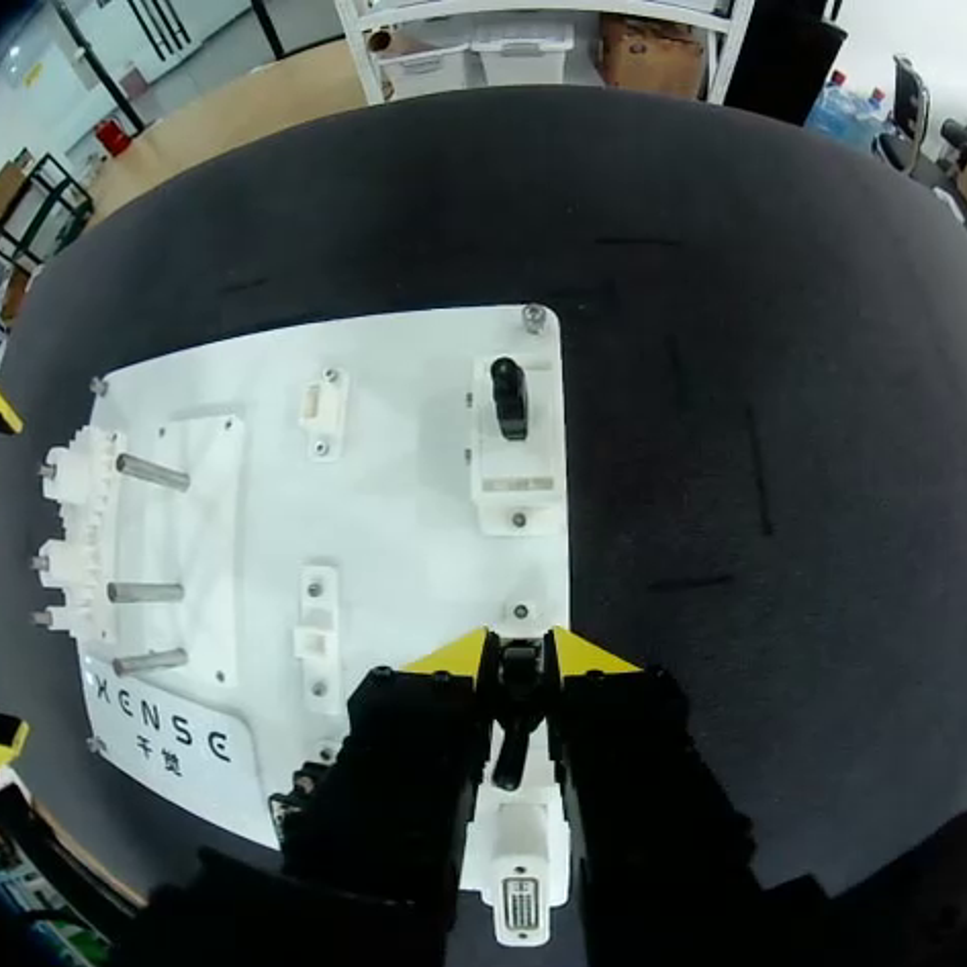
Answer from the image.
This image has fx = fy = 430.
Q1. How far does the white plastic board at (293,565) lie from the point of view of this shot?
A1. ~14.9 centimetres.

